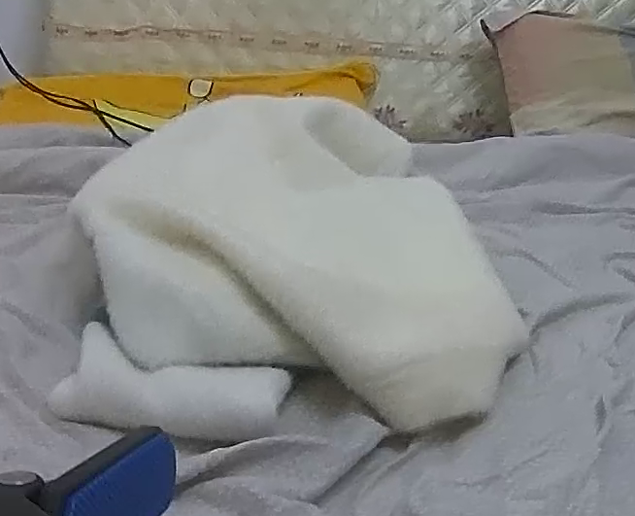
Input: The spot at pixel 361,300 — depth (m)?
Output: I'd say 0.514 m.
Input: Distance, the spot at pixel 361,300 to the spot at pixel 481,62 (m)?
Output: They're about 0.895 m apart.
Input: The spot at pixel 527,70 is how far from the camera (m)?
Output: The depth is 1.161 m.
